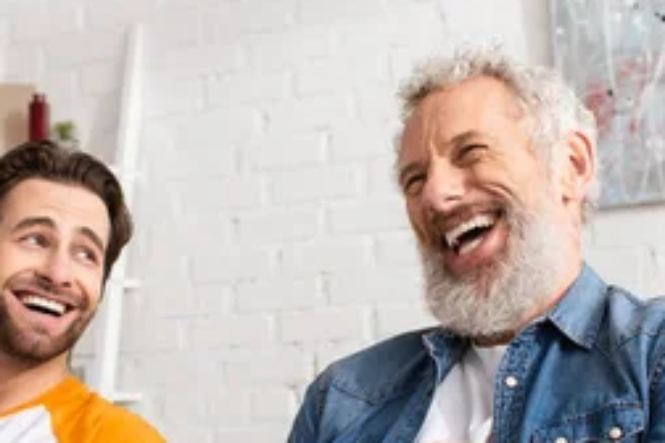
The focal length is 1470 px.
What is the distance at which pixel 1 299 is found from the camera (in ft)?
7.12

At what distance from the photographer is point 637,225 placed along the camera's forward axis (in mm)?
3096

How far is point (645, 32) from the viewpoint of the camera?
3.10 meters

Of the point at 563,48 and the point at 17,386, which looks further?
the point at 563,48

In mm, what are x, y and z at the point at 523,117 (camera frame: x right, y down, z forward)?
(246, -134, 1896)

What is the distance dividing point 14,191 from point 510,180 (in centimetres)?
81

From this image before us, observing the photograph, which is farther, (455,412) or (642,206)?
(642,206)

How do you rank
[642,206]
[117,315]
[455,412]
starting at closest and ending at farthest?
1. [455,412]
2. [642,206]
3. [117,315]

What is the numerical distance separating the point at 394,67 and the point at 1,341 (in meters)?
1.51

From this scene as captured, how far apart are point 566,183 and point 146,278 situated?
1978 millimetres

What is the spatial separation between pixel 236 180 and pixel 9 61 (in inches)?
32.2

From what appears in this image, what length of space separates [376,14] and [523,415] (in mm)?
1940

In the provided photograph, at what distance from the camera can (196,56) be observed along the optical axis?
372 centimetres

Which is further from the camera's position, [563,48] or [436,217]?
[563,48]

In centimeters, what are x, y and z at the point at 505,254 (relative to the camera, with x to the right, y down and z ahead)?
(21, 4, 182)

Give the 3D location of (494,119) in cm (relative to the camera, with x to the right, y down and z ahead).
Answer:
(21, -13, 189)

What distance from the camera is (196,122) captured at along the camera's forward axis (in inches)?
146

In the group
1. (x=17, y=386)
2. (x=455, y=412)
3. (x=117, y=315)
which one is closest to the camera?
(x=455, y=412)

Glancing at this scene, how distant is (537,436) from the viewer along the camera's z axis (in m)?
1.61

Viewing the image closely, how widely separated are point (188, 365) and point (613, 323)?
2084 mm

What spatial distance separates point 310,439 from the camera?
190 cm

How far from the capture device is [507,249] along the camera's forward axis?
1822 mm

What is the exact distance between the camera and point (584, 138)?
1.95 metres
